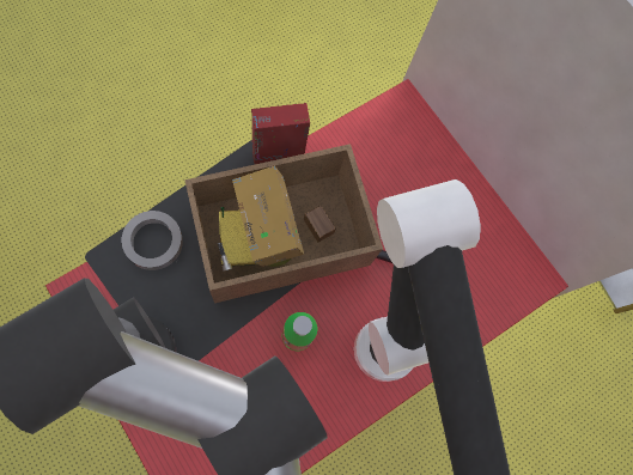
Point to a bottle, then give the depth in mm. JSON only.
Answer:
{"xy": [299, 330], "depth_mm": 928}

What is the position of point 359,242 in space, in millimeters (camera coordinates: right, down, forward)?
(81, 9, 1109)

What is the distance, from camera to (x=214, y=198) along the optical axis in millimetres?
1090

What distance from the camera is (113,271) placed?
106.0 centimetres

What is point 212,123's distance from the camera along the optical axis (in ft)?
7.196

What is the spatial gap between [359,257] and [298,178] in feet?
0.681

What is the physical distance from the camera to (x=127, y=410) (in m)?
0.513

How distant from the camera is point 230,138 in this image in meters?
2.184

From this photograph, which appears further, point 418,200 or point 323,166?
point 323,166

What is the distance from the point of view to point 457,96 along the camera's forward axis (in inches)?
44.02

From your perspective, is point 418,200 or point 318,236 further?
point 318,236

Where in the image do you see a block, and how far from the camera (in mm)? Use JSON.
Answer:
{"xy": [320, 224], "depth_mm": 1086}

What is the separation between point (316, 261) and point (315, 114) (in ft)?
4.486

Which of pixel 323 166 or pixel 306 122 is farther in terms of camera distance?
pixel 323 166

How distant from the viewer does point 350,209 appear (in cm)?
112.4

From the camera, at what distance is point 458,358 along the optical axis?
671 millimetres

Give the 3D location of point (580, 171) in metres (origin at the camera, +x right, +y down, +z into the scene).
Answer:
(0.416, -0.104, 0.942)

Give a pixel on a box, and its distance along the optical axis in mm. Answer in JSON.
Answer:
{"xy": [279, 132], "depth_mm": 1008}

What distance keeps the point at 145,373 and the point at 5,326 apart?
12.9 cm

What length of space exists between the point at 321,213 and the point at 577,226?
44.4cm
